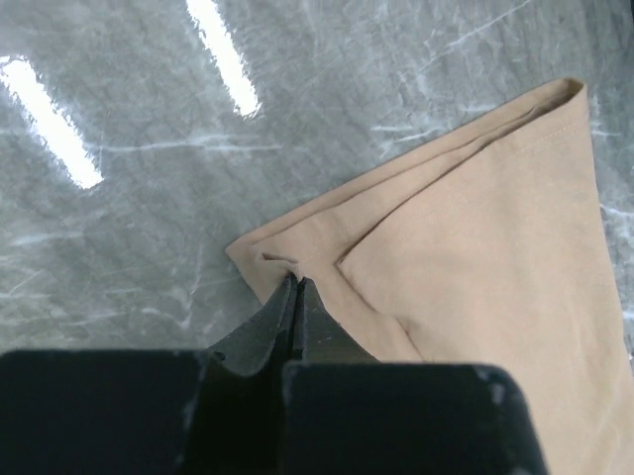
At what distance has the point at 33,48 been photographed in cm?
14.8

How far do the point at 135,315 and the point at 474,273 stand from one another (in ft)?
0.664

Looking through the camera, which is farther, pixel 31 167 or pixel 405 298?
pixel 405 298

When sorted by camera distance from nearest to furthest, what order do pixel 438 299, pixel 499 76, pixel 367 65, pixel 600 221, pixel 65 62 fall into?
pixel 65 62, pixel 367 65, pixel 499 76, pixel 438 299, pixel 600 221

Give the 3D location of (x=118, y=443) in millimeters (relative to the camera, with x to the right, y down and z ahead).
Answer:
(-15, 16, 29)

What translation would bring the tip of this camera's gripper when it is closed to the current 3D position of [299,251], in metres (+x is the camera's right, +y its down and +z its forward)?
(-0.003, -0.011, 0.057)

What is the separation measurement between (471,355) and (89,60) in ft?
0.917

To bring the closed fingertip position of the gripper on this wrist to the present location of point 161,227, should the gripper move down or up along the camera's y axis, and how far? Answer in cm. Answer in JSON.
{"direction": "up", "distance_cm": 2.4}

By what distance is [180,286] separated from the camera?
0.192 meters

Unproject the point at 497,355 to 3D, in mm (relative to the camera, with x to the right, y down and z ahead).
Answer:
(134, 85, 283)

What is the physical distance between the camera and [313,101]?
0.615ft

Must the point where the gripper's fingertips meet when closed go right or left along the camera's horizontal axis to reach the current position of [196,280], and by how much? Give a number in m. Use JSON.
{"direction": "left", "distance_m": 0.054}

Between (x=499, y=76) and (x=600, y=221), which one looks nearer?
(x=499, y=76)

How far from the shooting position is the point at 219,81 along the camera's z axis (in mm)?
171

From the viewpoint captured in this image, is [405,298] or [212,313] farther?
[405,298]

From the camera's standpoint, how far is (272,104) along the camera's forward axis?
18.2cm

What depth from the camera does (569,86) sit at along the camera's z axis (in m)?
0.230

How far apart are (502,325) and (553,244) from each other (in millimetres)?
66

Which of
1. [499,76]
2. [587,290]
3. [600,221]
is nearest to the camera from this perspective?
[499,76]

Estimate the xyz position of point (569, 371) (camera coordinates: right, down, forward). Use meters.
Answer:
(0.210, 0.109, 0.317)

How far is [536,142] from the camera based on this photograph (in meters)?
0.225

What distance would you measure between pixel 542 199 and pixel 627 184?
87mm

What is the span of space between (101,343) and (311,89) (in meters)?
0.160

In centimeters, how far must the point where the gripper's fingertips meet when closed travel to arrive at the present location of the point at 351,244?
7.3

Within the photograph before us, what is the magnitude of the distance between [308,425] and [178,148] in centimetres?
16.6

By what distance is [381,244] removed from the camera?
219mm

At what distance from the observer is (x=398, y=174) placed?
212 mm
